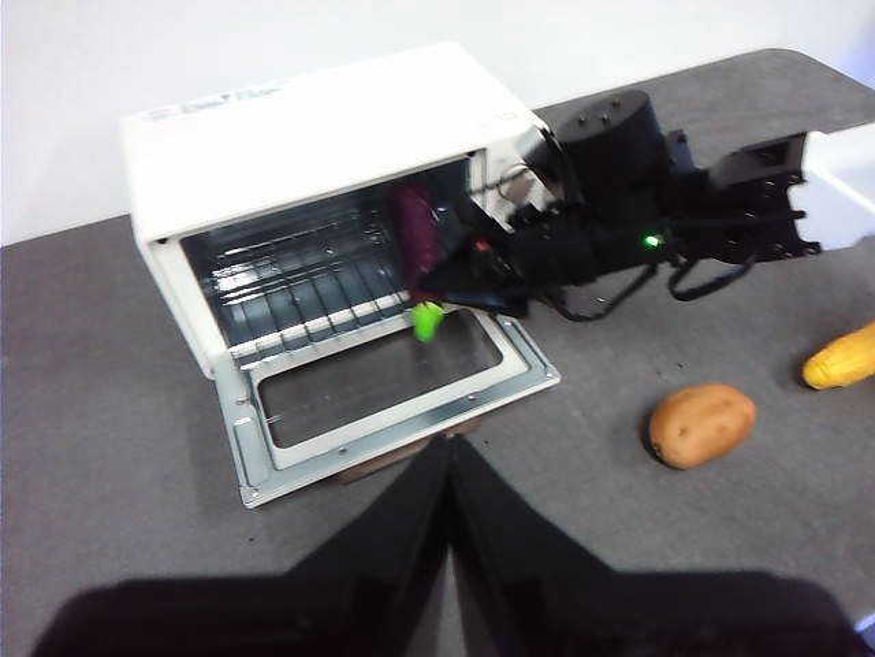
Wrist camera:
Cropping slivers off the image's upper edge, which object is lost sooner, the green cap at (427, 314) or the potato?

The green cap

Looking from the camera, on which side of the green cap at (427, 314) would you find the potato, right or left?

Right

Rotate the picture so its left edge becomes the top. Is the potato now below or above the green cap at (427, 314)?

Below

